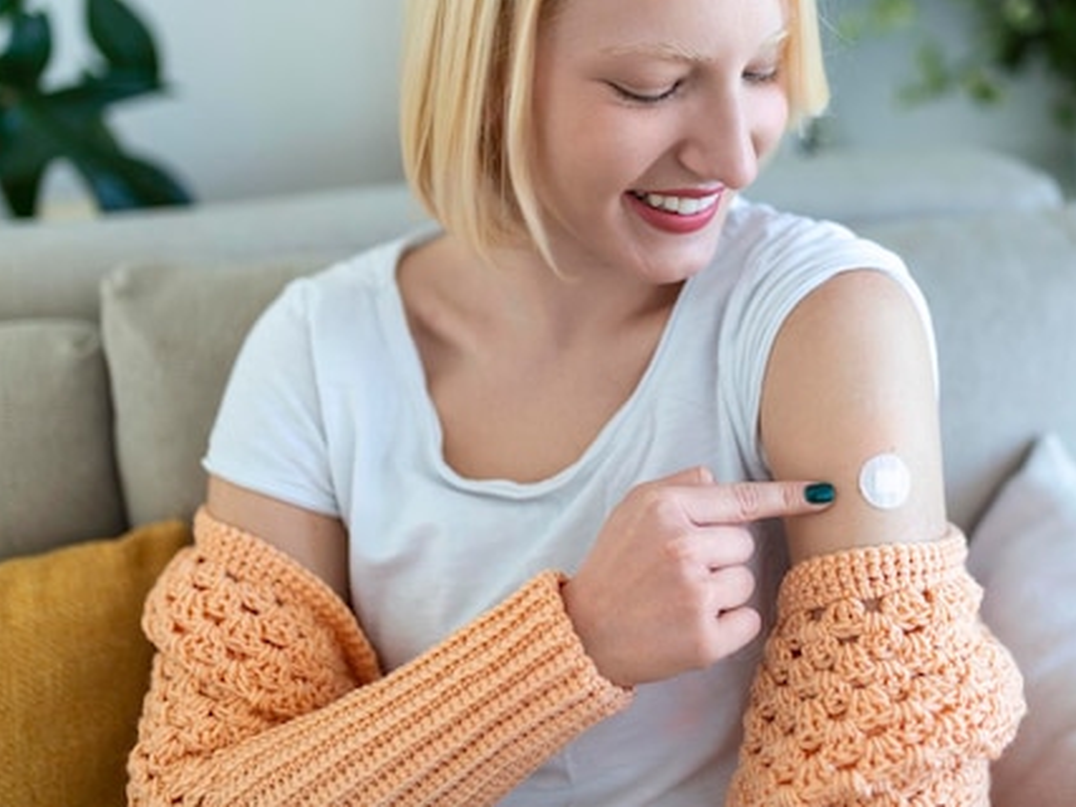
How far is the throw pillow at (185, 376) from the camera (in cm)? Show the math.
Opposite edges: (185, 262), (185, 519)
Actual size ≈ 24.3 cm
Size in pixels = 519 - 262 = 257 px
Focal length ≈ 1300 px
Depth = focal length · actual size / size in pixels = 1300 · 24.3 / 257 = 122.9 cm
